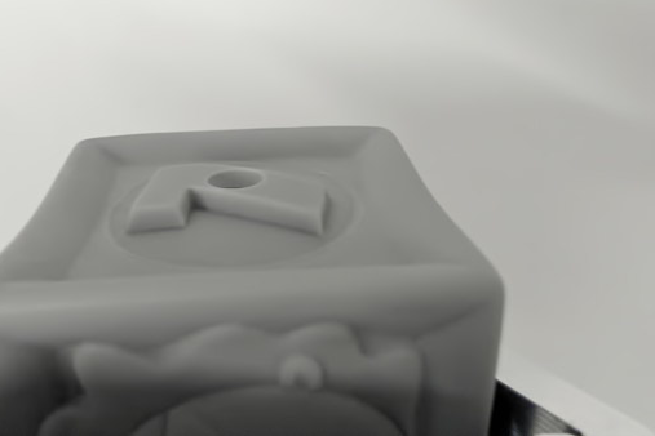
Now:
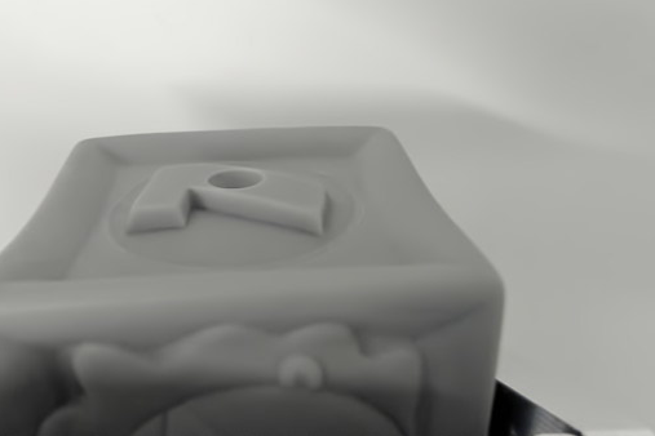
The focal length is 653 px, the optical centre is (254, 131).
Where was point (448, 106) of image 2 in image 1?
[389, 58]
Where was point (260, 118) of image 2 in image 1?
[258, 66]
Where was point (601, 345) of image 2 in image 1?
[503, 232]
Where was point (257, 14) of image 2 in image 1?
out of view
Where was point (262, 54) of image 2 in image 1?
[260, 21]
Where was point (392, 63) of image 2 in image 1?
[349, 28]
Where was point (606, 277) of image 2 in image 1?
[504, 182]
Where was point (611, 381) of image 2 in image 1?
[512, 260]
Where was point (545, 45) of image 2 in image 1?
[455, 15]
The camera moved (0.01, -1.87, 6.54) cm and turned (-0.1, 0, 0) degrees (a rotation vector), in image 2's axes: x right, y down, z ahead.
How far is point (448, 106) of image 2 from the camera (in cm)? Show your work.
In image 1: (389, 58)
Lens distortion: small
With the camera's turn undone = (389, 58) rotated by (0.1, 0, 0) degrees = (389, 57)
Shift in x = 389 - 448 = -59 px
Pixels from centre = 389 - 254 = 135 px
Depth = (focal length * move right - pixels from centre * move ahead) / shift = (653 * 0.01 - 135 * 6.54) / (-59) = (6.53 - 882.9) / (-59) = -876.37 / (-59) = 14.9 cm
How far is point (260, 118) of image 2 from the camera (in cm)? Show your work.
In image 1: (258, 66)
Lens distortion: small
With the camera's turn undone = (258, 66) rotated by (0.1, 0, 0) degrees = (258, 65)
Shift in y = 65 - 118 = -53 px
Pixels from centre = 65 - 131 = -66 px
Depth = (focal length * move down - pixels from centre * move ahead) / shift = (653 * (-1.87) - (-66) * 6.54) / (-53) = (-1221.11 - (-431.64)) / (-53) = -789.47 / (-53) = 14.9 cm
